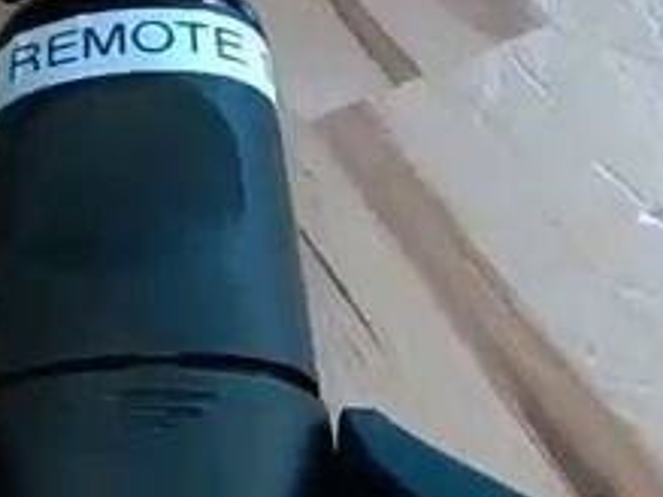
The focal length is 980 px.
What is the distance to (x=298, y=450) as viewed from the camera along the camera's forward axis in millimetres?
99

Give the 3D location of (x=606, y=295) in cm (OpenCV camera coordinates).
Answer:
(3.5, 0.6, 14.3)

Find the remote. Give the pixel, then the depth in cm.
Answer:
(128, 292), 10.1 cm

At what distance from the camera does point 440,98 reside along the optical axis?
163 millimetres

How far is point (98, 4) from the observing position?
12.4 cm

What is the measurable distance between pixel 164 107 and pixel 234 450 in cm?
4.2

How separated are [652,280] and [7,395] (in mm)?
89

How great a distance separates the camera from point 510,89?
0.165m

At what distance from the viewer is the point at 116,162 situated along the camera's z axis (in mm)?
110

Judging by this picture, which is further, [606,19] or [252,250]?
[606,19]

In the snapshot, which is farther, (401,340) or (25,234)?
(401,340)

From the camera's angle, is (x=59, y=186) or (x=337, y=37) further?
(x=337, y=37)

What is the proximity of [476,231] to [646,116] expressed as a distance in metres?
0.034

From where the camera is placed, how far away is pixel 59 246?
105 mm

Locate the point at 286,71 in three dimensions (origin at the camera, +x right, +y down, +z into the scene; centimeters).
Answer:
(-0.8, -2.9, 16.6)

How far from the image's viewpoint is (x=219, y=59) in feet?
0.401

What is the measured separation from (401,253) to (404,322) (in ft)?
0.037

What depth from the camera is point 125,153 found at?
0.111 metres
